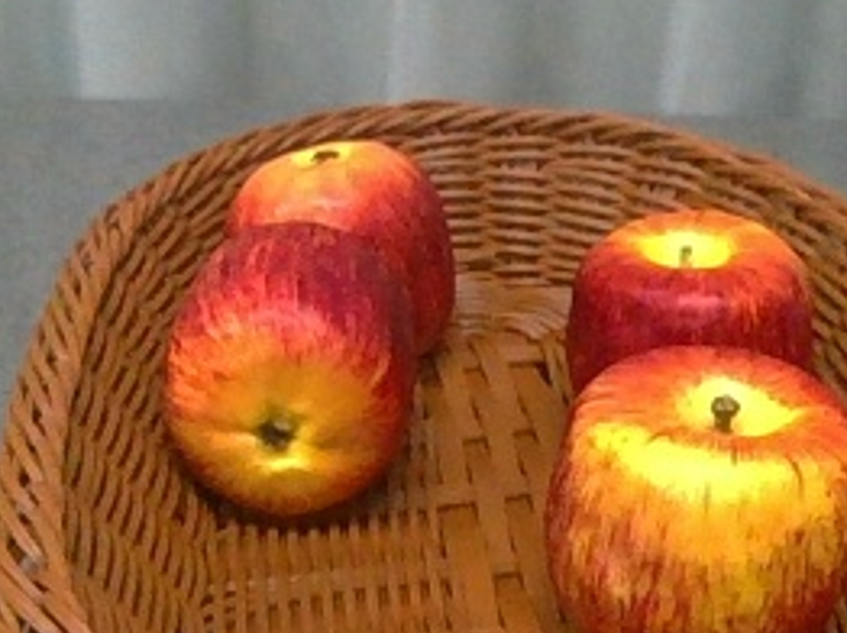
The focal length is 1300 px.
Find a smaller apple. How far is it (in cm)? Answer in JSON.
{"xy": [686, 289], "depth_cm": 33.0}
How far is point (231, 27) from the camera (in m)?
0.68
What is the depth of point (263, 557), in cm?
32.4
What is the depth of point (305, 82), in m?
0.69
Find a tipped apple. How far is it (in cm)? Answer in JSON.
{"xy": [289, 373], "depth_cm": 31.2}
